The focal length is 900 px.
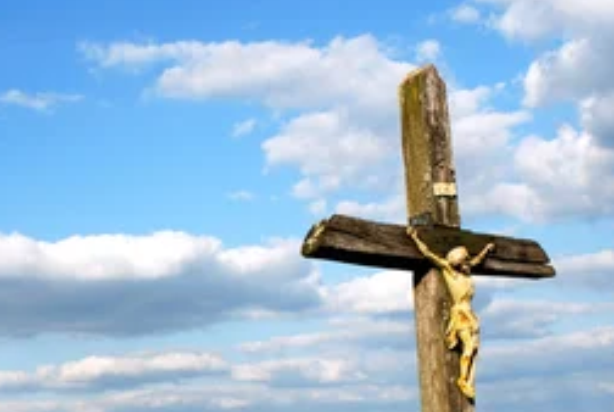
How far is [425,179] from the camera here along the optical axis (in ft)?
17.9

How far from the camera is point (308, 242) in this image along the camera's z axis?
4.56m

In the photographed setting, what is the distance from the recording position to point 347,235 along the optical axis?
4.68m

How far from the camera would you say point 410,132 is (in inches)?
217

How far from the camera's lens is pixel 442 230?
532cm

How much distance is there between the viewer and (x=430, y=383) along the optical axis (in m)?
5.00

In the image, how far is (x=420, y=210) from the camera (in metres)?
5.41

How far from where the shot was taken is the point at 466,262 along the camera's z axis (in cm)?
527
